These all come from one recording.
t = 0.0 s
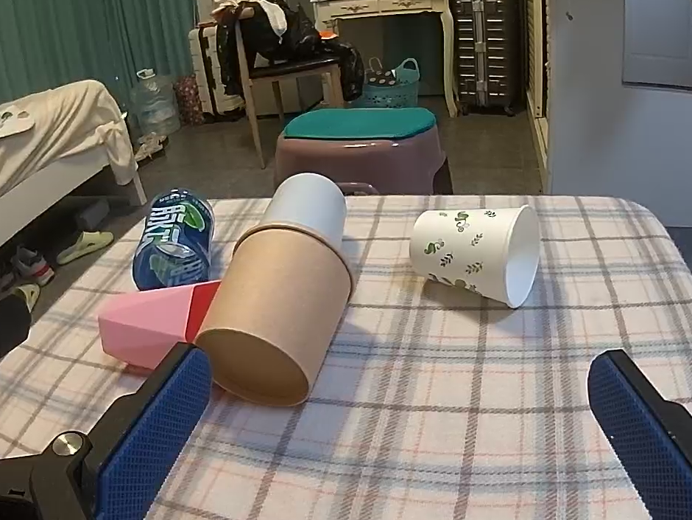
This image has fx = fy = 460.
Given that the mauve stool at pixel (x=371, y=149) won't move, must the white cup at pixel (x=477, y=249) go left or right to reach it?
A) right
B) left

B

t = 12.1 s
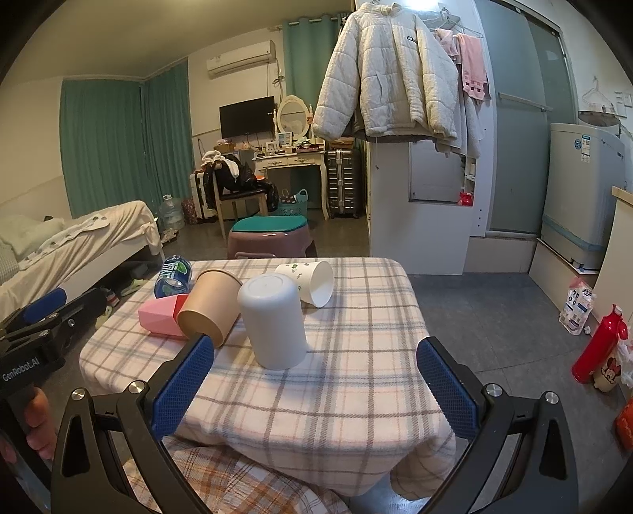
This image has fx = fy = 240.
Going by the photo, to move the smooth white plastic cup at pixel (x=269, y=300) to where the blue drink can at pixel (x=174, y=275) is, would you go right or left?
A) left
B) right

A

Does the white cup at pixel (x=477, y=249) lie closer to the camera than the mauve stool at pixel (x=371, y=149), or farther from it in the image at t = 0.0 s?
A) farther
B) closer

B

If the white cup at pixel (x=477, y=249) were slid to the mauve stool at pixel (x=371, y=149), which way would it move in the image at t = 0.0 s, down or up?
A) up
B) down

A

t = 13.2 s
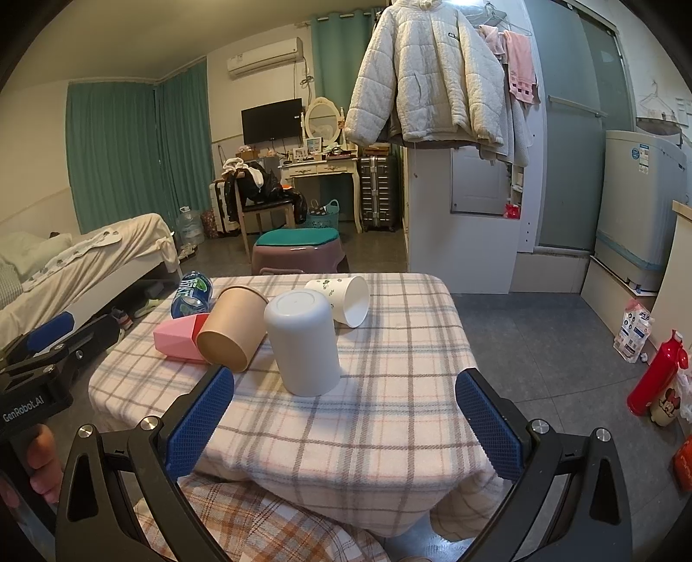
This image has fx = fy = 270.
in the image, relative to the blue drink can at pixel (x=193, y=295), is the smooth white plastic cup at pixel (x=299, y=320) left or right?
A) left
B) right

B

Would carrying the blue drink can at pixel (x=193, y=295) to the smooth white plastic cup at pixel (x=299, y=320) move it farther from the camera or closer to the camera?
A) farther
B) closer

B

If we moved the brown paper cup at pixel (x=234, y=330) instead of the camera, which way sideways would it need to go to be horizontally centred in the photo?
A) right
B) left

A

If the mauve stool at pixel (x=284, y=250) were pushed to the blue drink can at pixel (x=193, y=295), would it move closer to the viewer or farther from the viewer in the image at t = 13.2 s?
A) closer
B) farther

A

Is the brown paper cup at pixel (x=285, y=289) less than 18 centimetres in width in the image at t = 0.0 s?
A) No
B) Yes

B

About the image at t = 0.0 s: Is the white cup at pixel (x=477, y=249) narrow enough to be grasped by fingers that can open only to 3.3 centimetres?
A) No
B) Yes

A

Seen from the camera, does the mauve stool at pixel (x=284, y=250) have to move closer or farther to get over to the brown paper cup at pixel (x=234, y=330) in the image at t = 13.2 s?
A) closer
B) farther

A

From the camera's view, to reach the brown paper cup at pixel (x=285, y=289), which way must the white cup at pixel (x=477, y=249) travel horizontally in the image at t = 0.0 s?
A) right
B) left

B

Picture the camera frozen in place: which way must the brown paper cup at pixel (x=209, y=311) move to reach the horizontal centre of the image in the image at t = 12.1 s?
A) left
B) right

B

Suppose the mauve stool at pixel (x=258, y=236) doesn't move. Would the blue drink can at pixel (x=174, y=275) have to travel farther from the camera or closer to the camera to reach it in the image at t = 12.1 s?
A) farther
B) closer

A

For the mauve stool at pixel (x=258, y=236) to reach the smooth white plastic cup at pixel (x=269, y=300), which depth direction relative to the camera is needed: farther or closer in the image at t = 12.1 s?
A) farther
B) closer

B

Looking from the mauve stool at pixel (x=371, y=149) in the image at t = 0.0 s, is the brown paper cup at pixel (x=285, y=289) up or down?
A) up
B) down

B

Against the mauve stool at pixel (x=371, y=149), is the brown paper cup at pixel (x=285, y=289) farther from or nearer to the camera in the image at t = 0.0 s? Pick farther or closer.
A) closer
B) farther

A

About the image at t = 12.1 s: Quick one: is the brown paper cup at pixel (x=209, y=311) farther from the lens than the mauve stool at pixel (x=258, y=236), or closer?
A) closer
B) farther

A

